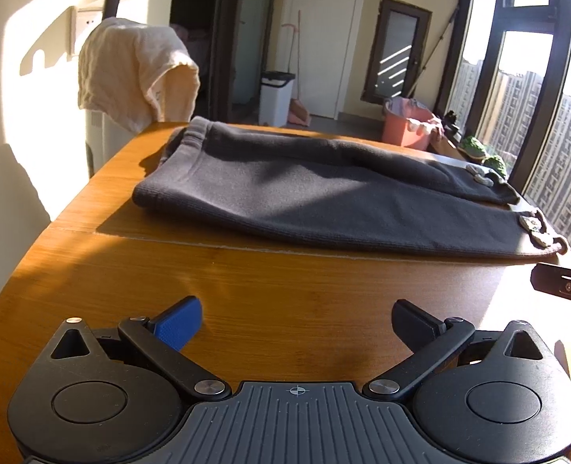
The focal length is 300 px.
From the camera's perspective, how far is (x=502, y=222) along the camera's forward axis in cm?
27.6

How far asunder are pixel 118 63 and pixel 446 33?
257.3 cm

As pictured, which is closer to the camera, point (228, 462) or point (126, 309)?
point (228, 462)

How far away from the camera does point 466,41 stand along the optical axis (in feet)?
5.64

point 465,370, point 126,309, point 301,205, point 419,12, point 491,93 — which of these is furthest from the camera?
point 419,12

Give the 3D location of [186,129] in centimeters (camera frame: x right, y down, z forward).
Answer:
(-11.0, -11.3, 30.1)

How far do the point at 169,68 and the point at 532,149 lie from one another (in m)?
1.44

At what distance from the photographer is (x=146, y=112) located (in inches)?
14.99

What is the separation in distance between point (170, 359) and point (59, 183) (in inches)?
25.13

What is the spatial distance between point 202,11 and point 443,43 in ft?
6.25

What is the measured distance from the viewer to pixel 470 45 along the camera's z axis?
170.3 centimetres

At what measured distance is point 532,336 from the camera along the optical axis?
6.6 centimetres

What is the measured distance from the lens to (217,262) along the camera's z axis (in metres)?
0.19

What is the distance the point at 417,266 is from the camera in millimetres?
214

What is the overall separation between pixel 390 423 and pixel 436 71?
271.6 cm

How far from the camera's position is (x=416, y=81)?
2102mm

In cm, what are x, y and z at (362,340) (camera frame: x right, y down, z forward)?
(4.4, 6.2, 15.8)

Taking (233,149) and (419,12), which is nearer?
(233,149)

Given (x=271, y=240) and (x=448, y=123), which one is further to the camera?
(x=448, y=123)

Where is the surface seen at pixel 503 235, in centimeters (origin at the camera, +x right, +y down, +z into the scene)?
(23.7, 0.4, 25.8)

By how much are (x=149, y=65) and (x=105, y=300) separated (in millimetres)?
316

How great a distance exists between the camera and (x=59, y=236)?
7.41 inches

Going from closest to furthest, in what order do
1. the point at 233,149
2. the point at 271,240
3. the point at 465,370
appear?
the point at 465,370 < the point at 271,240 < the point at 233,149
